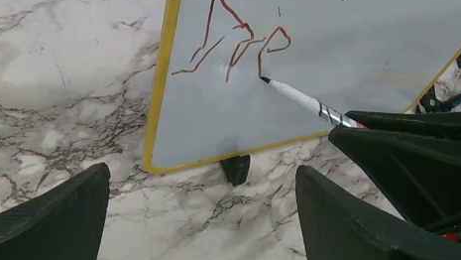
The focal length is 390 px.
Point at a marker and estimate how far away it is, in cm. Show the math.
Location: (313, 105)
Edges: (260, 77), (353, 127)
Size in the image = √((353 - 260)² + (127 - 77)²) = 106 px
Real size ≈ 6.8 cm
Depth = focal length × real size / size in the image = 390 × 6.8 / 106 = 25.0 cm
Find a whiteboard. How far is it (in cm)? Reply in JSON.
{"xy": [347, 0], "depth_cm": 23.5}
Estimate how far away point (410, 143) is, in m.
0.219
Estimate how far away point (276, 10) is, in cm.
21.8
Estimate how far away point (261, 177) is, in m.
0.365
